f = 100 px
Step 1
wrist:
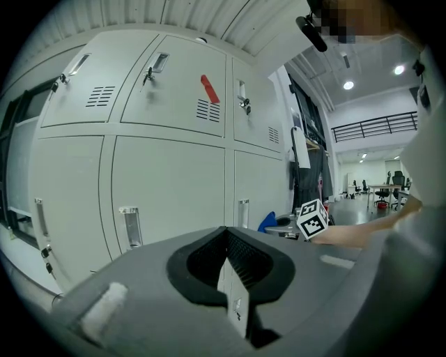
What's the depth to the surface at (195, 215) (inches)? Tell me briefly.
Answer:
9.2 in.
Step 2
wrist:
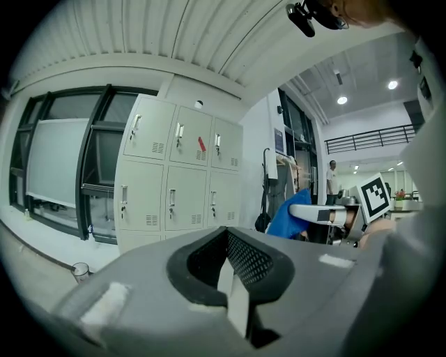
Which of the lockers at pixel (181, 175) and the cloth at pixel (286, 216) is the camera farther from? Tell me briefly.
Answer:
The lockers is farther.
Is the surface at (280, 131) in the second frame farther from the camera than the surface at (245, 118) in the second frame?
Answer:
yes
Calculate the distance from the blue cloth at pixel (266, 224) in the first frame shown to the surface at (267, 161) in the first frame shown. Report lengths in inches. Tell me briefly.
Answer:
Somewhere around 8.9 in.
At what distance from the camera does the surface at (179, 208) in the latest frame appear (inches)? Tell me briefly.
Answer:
Estimated at 24.6 in.
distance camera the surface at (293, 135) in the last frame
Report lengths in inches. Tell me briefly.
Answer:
112.3 in or so.
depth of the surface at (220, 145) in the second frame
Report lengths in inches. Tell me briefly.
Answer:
Somewhere near 31.6 in.
